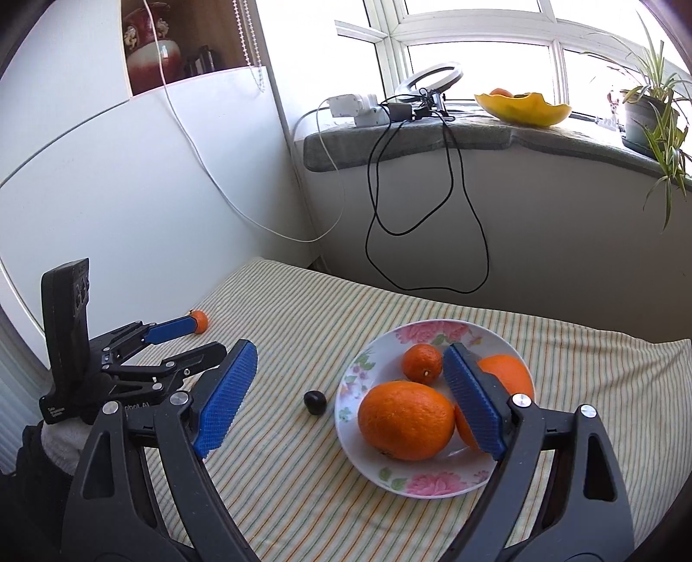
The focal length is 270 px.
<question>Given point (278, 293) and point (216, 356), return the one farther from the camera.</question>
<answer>Point (278, 293) is farther.</answer>
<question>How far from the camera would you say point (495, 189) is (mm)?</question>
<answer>373 millimeters or so.</answer>
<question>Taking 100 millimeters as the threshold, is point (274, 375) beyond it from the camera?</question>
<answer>Yes.</answer>
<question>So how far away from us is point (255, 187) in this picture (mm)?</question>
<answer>That's 508 millimeters.</answer>
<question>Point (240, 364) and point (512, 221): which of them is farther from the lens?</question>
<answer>Point (512, 221) is deeper.</answer>
